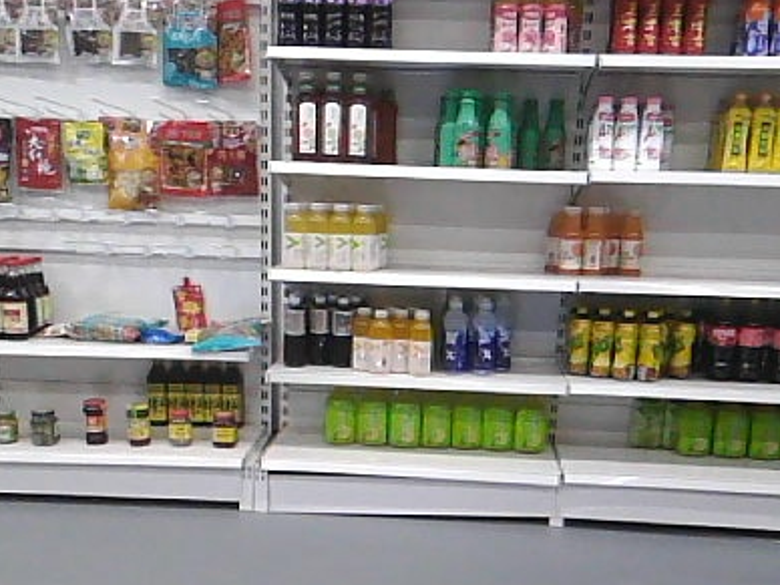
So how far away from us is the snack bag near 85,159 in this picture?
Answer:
Roughly 119.1 inches.
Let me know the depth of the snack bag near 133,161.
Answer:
Roughly 118.7 inches.
